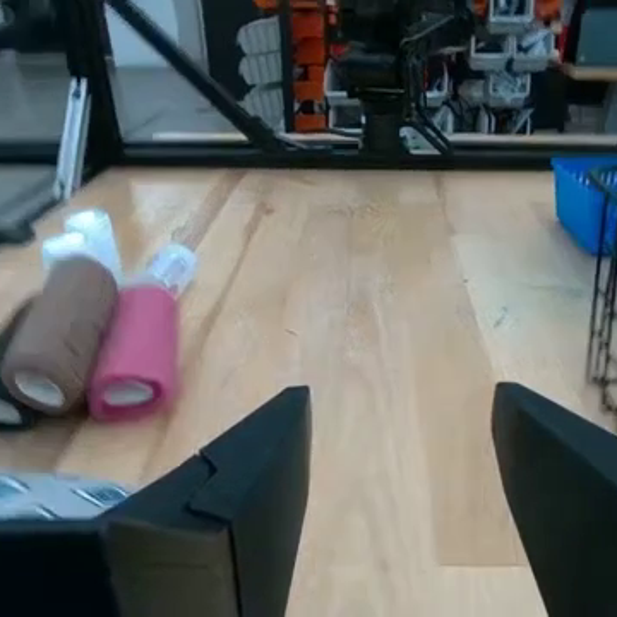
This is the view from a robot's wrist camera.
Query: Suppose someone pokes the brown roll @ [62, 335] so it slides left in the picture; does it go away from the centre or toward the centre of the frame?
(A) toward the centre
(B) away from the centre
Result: (B) away from the centre
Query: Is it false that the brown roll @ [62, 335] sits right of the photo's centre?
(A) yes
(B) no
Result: (A) yes
